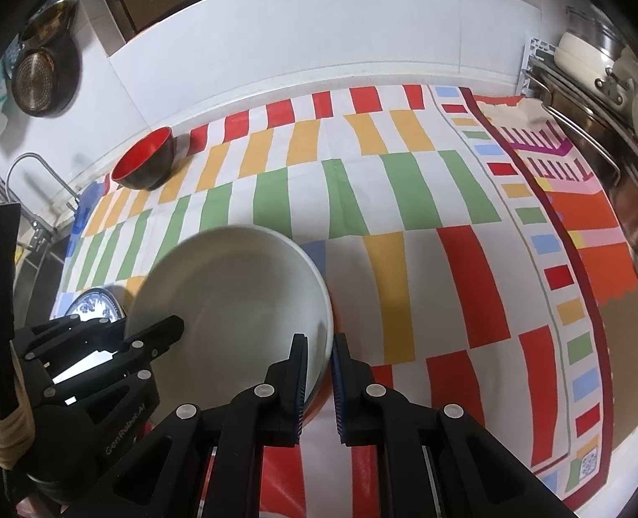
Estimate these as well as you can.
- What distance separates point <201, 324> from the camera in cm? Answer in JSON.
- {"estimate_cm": 15.6}
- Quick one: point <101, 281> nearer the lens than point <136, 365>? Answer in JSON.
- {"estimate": false}
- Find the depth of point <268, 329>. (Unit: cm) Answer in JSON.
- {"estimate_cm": 15.4}
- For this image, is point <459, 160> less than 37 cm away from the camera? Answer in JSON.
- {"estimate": true}
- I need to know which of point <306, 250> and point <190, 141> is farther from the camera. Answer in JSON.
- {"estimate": "point <190, 141>"}
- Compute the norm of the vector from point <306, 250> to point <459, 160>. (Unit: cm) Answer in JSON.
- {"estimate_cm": 19.8}
